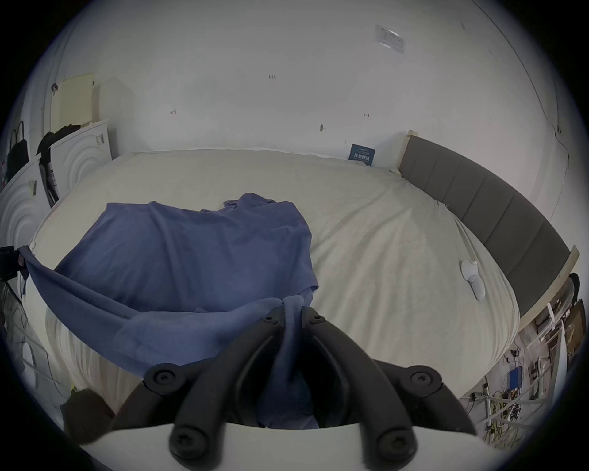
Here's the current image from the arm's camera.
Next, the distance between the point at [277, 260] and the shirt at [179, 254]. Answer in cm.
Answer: 17.3 cm
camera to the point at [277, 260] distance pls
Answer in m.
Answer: 0.296 m
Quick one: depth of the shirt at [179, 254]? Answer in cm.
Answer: 25.7 cm
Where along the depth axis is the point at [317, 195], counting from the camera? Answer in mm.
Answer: 516 mm
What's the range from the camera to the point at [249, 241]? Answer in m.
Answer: 0.317 m
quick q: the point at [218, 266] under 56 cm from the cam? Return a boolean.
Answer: true
